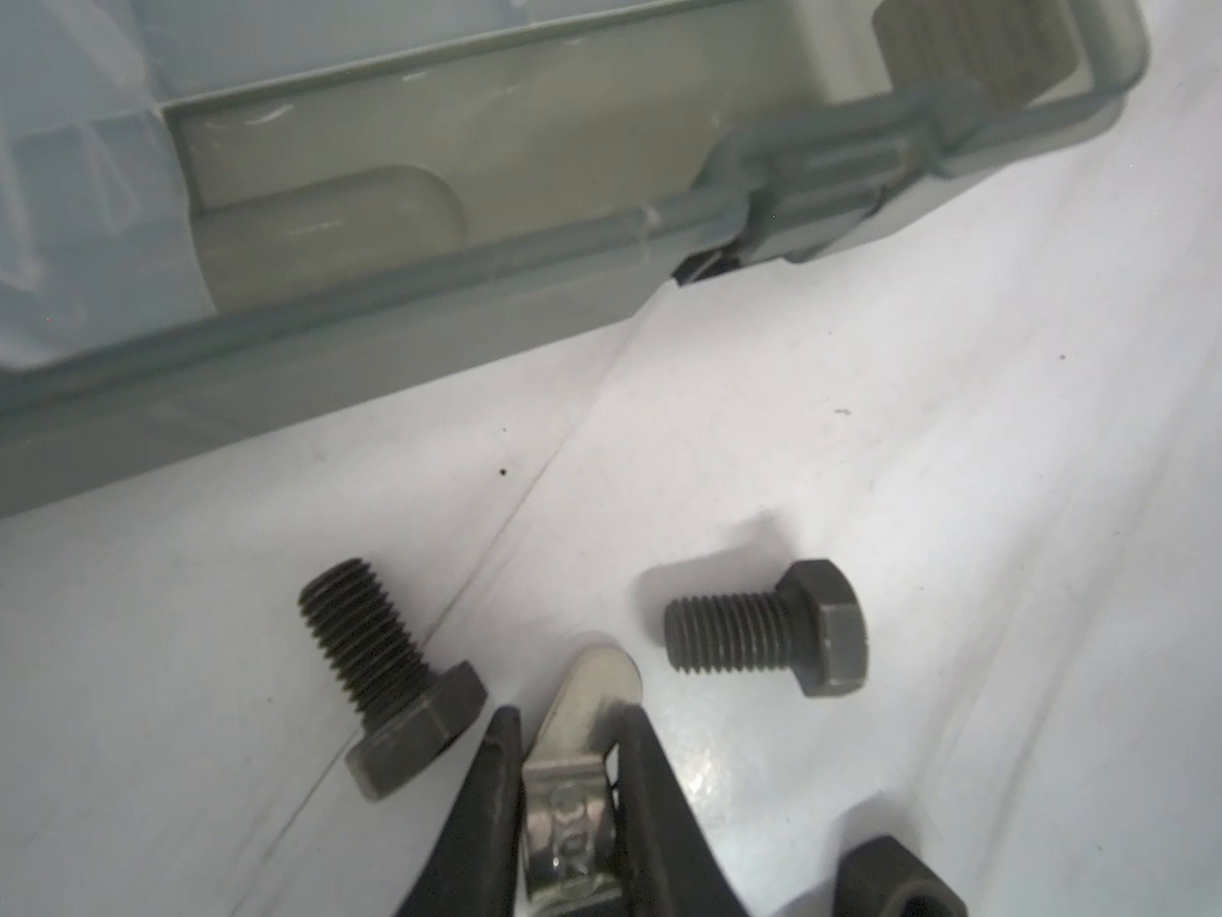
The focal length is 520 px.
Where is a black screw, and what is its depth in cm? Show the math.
Pixel: (418, 708)
Opposite edges: (317, 578), (435, 756)
Size in the image = √((435 − 317)² + (756 − 578)²) = 214 px
Physical size ≈ 3.4 cm
Depth = focal length × physical size / size in the image = 520 × 3.4 / 214 = 8.3 cm
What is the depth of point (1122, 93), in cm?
7.5
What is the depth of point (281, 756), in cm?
9.4
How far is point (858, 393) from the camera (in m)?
0.116
